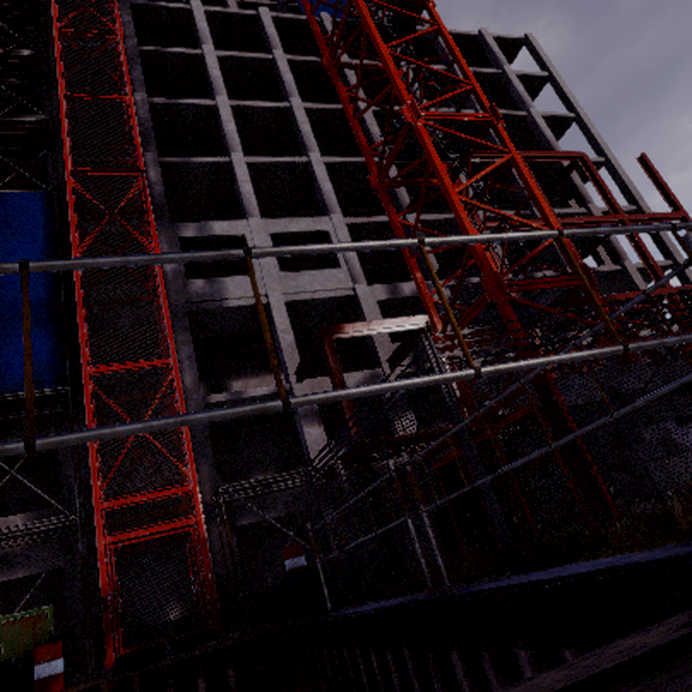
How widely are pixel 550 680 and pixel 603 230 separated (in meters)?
1.67

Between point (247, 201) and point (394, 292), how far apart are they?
7.88 m

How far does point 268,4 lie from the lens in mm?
39615

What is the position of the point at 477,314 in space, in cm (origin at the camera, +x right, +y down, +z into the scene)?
(278, -72, 1195)

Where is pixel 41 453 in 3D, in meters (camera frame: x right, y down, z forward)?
(-11.24, 3.90, 19.69)

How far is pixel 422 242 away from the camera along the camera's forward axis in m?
1.90

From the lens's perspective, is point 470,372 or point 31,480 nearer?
point 470,372

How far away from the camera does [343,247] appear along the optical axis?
5.86 ft

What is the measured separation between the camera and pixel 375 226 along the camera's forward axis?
27.2 metres

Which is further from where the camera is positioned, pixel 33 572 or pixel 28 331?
pixel 33 572

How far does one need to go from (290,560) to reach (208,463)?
5.34 m

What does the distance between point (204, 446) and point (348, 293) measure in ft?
30.6

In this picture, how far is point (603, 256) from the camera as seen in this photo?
36.7 meters

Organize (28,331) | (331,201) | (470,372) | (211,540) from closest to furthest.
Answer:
(28,331)
(470,372)
(211,540)
(331,201)

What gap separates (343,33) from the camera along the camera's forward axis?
52.7 ft

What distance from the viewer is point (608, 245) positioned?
102 feet

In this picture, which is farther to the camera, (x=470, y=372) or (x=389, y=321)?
(x=389, y=321)

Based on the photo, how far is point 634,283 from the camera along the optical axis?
3009cm

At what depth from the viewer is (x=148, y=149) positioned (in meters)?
24.2

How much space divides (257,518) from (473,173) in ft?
77.5

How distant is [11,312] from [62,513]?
6606 millimetres

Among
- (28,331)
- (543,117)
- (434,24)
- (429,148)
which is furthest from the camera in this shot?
(543,117)

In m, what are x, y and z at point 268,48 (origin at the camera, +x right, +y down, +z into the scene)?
(-4.57, -17.33, 30.94)
